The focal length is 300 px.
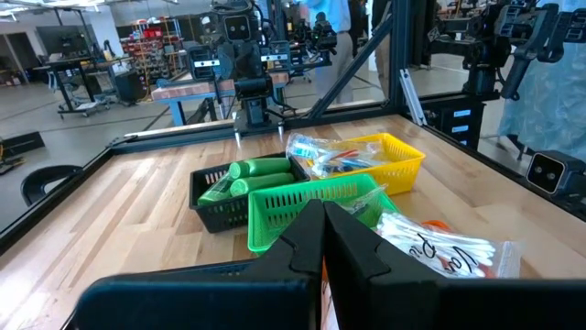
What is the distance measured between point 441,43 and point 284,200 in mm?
635

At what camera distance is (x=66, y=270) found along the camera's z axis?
36.0 cm

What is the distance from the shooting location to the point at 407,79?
71.5cm

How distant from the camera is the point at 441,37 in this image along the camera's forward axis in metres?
0.75

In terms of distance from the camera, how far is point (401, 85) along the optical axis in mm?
730

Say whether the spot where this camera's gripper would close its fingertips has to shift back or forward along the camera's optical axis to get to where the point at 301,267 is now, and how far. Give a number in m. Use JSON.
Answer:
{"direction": "back", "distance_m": 0.048}

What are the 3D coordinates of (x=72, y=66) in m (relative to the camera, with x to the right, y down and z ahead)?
(-3.084, -1.406, 4.074)

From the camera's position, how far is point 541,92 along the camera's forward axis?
2153mm

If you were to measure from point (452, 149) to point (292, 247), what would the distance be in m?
0.56

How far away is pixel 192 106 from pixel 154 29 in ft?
7.62

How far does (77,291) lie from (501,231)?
0.48 m

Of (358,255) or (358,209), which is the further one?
(358,209)

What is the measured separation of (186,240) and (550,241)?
425 mm

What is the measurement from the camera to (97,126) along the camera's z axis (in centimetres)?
419.9

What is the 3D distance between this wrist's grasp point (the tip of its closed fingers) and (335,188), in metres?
0.27

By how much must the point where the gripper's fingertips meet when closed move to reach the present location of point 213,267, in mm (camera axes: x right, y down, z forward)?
(-83, 70, 156)

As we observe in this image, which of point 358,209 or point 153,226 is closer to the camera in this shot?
point 358,209

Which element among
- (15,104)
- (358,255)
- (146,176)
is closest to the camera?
(358,255)

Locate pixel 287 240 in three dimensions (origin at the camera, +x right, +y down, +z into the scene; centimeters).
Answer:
(-0.2, 1.8, 7.4)

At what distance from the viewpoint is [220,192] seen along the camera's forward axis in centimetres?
38.6

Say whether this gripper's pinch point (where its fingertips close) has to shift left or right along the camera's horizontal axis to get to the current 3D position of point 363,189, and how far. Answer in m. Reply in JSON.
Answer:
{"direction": "right", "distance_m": 0.077}

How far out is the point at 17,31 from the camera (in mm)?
4041

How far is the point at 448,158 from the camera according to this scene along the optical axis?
52.0 centimetres

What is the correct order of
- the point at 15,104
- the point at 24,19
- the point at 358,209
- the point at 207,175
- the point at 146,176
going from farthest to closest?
the point at 15,104 → the point at 24,19 → the point at 146,176 → the point at 207,175 → the point at 358,209

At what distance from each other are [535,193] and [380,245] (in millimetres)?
444

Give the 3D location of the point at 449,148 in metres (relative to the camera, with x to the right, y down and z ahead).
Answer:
(0.289, -0.037, 0.555)

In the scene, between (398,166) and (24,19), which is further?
(24,19)
